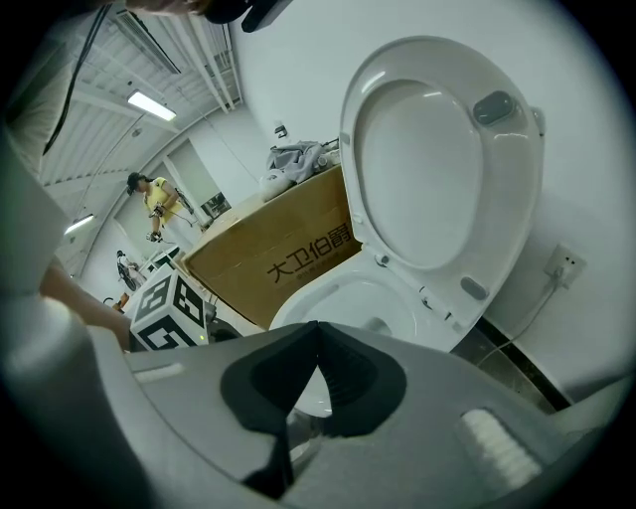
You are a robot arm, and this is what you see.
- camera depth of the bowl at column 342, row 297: 477 millimeters
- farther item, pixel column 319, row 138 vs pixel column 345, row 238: pixel column 319, row 138
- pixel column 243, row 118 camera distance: 2305 millimeters
